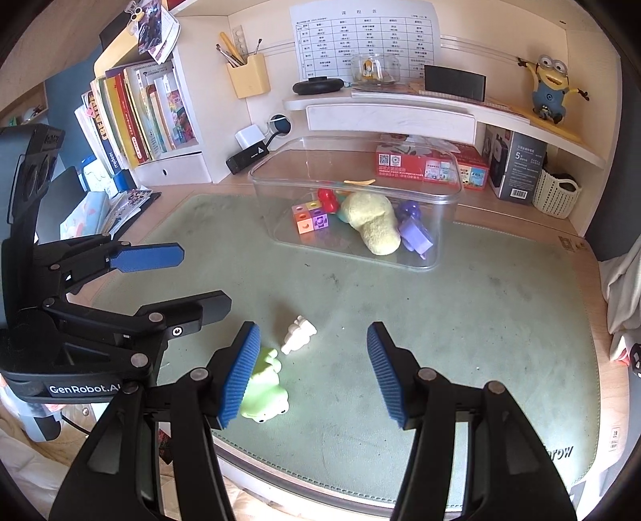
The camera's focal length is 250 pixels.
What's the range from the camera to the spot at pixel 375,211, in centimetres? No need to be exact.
It's about 26cm away.
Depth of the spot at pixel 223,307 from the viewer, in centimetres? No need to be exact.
Its depth is about 13cm.
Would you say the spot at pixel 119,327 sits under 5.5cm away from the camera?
No.
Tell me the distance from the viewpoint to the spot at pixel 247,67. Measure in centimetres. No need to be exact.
Roughly 40cm from the viewpoint.
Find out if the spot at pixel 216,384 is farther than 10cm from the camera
No.
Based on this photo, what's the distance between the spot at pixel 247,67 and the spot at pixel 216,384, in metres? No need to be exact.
Estimated: 0.58m.
